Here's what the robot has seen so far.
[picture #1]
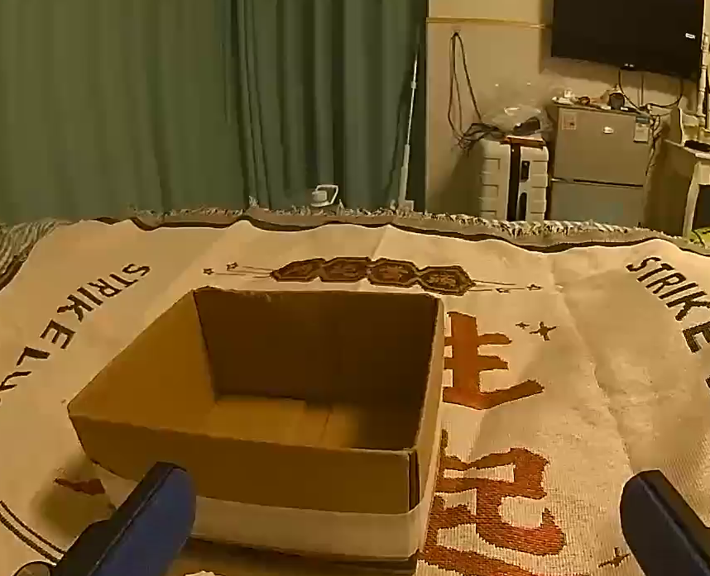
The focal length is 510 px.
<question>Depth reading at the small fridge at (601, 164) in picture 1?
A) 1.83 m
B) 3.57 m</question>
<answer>A) 1.83 m</answer>
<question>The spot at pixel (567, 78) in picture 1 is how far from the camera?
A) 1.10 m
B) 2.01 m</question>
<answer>B) 2.01 m</answer>
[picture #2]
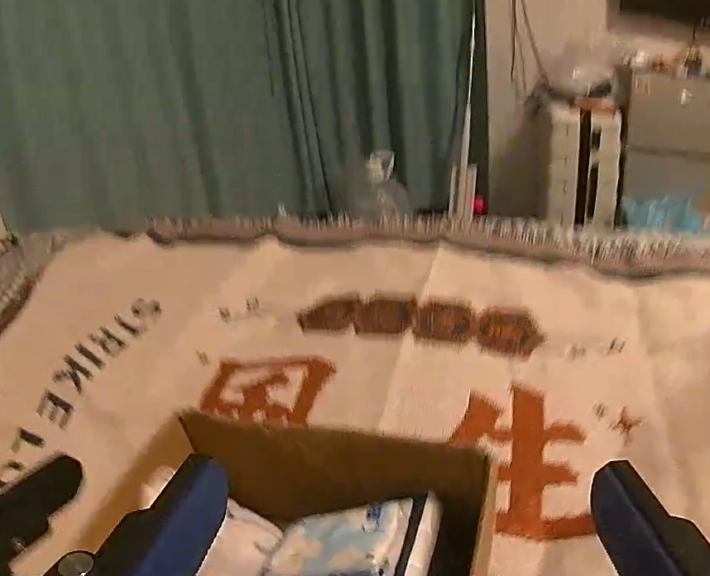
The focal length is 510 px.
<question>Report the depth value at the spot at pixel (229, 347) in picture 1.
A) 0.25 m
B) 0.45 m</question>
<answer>B) 0.45 m</answer>
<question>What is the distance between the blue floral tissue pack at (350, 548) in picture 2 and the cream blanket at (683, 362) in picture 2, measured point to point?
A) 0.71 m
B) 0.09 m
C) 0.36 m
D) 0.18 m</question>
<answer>C) 0.36 m</answer>
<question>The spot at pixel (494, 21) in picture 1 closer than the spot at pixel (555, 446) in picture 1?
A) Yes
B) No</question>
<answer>B) No</answer>
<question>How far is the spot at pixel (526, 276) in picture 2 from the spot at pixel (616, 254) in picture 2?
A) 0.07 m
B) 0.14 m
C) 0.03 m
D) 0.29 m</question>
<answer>B) 0.14 m</answer>
